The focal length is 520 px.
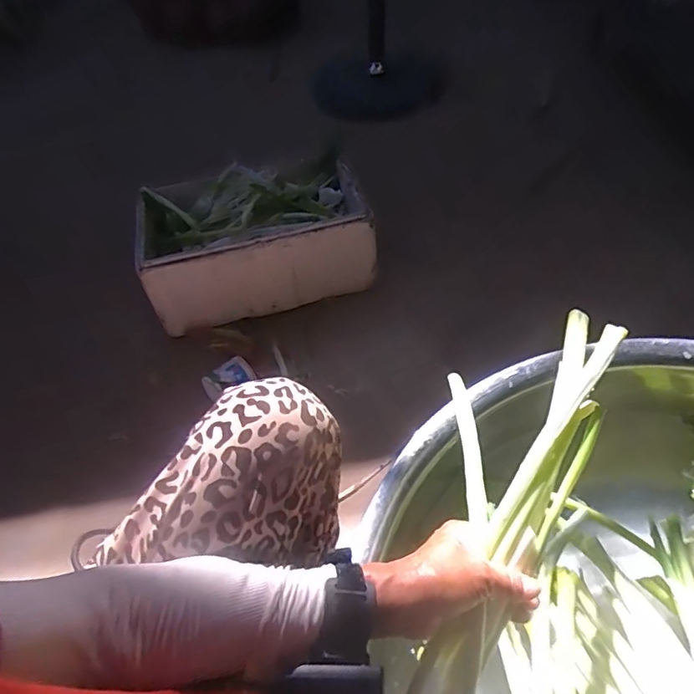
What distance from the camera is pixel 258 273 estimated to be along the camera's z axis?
107.3 centimetres

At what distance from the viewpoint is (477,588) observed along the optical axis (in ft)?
1.259

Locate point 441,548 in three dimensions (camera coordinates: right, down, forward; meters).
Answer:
(0.073, 0.156, 0.403)

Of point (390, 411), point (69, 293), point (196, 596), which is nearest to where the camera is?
point (196, 596)

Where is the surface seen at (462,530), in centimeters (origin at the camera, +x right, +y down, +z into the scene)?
(9.6, 15.2, 43.0)

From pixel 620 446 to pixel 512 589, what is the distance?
0.371m

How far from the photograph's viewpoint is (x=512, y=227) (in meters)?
1.155

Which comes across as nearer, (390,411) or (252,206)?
(252,206)

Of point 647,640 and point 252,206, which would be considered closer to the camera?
point 647,640

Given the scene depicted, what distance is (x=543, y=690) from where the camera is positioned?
0.510 meters

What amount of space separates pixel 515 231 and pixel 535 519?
866mm

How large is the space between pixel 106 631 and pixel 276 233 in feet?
2.792

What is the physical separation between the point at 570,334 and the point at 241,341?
0.757 m

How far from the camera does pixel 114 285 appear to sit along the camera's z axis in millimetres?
964

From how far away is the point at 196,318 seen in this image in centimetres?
111.0

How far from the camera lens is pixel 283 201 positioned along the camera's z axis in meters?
1.174

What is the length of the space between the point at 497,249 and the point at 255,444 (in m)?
0.952

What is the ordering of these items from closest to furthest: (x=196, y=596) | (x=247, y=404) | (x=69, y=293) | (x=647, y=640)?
(x=196, y=596) < (x=247, y=404) < (x=647, y=640) < (x=69, y=293)

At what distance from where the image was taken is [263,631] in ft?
1.132

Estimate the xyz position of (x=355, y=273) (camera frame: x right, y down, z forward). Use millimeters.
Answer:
(20, -165, 1167)

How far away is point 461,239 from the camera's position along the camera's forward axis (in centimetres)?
117.8

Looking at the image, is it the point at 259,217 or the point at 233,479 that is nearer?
the point at 233,479

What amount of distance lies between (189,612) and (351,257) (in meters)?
0.886
